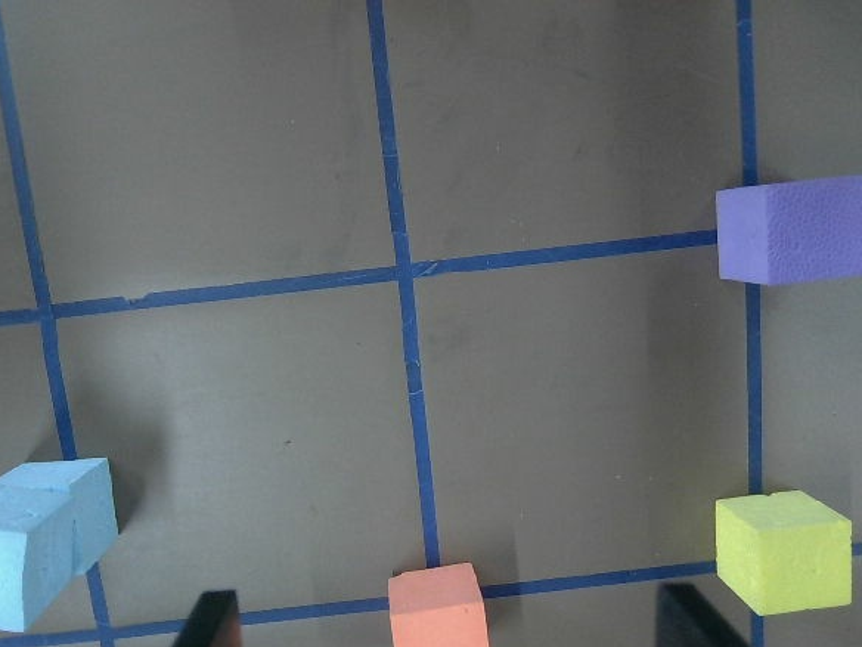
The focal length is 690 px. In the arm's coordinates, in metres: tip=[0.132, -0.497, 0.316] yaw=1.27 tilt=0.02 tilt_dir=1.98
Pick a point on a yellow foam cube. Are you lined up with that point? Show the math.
Yellow foam cube: pixel (784, 545)
Where the gripper would land: (404, 393)
Gap right in the image ~ 0.239 m
Gap up in the image ~ -0.096 m
Image right, in the arm's axes = (cos(yaw), sin(yaw)) = (cos(1.27), sin(1.27)) = (0.296, 0.955)
Image up, in the arm's axes = (-sin(yaw), cos(yaw)) = (-0.955, 0.296)
Move = gap right * image right + gap up * image up = 0.239 * (0.296, 0.955) + (-0.096) * (-0.955, 0.296) = (0.162, 0.200) m
New position = tip + move = (0.132, -0.497) + (0.162, 0.200) = (0.294, -0.297) m
Distance to move = sqrt(0.162**2 + 0.200**2) = 0.257 m
Lined up (within 0.02 m)? 0.257 >= 0.02, so no
